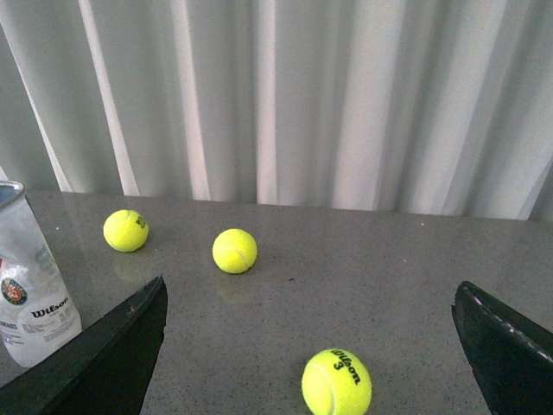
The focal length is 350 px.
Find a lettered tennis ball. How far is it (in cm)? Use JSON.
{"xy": [337, 386], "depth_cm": 30.4}
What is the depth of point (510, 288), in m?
0.520
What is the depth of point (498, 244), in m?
0.621
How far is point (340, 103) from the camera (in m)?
0.629
